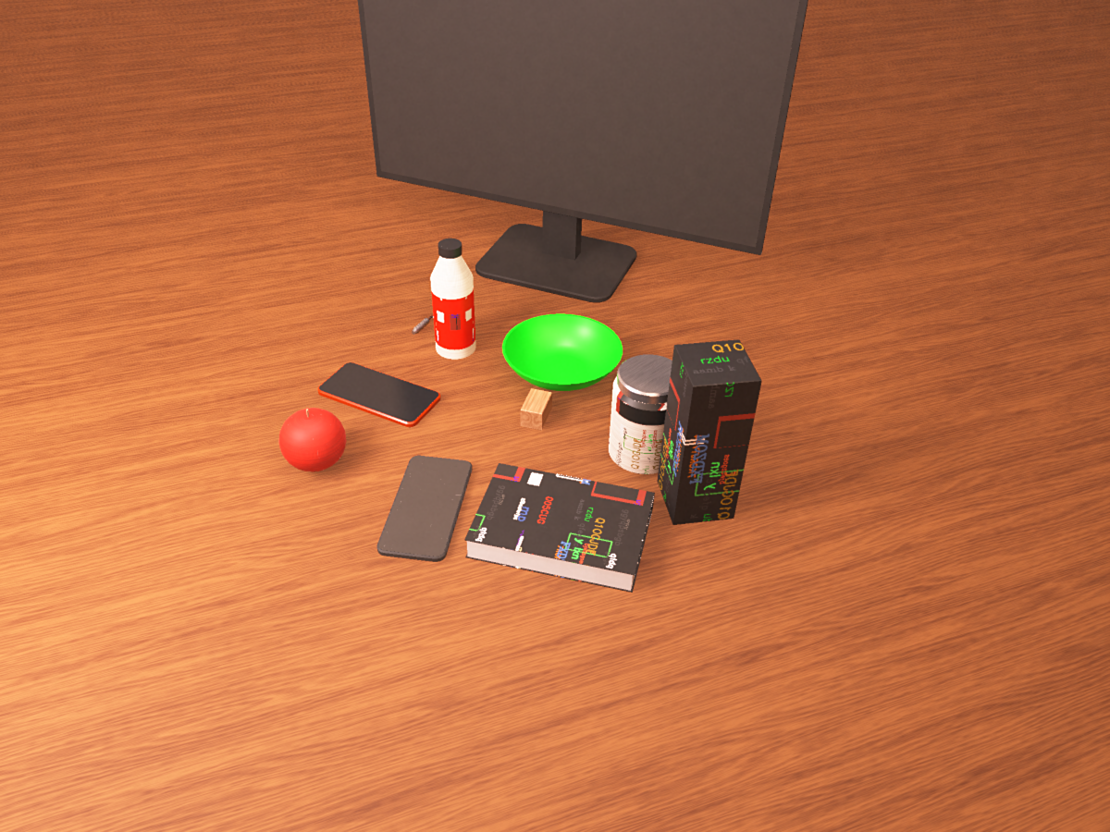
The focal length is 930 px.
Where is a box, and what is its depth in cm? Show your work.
Pixel: (707, 430)
Opposite edges: (664, 427), (749, 437)
Apparent size = sqrt((749 - 664)**2 + (437 - 427)**2) = 86 px
Actual size ~ 9.1 cm
Depth = focal length * actual size / apparent size = 930 * 9.1 / 86 = 98.4 cm
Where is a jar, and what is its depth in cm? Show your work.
Pixel: (639, 412)
Opposite edges: (630, 470), (645, 355)
Apparent size = sqrt((645 - 630)**2 + (470 - 355)**2) = 116 px
Actual size ~ 13.5 cm
Depth = focal length * actual size / apparent size = 930 * 13.5 / 116 = 108.2 cm
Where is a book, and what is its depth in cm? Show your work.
Pixel: (561, 527)
Opposite edges: (478, 508), (644, 542)
Apparent size = sqrt((644 - 478)**2 + (542 - 508)**2) = 169 px
Actual size ~ 18.1 cm
Depth = focal length * actual size / apparent size = 930 * 18.1 / 169 = 99.6 cm
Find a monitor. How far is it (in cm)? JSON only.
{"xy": [586, 120], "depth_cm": 129.4}
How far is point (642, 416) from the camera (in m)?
1.034
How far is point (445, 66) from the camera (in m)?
1.325
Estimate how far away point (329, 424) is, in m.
1.058
